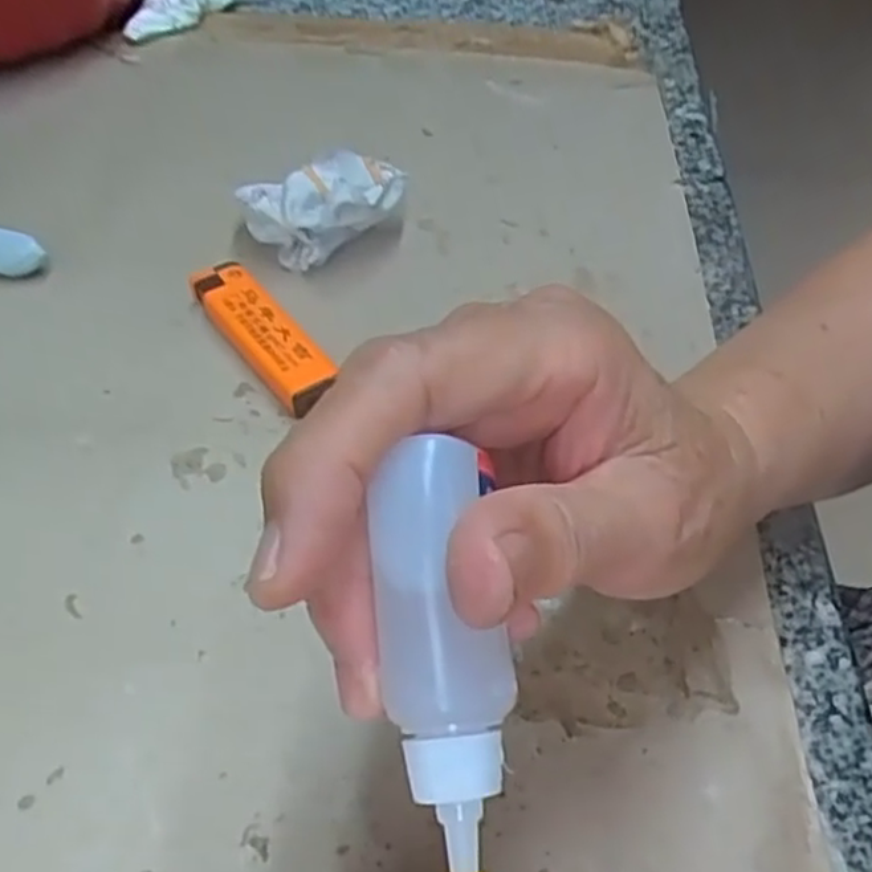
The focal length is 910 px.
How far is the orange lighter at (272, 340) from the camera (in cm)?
34.5
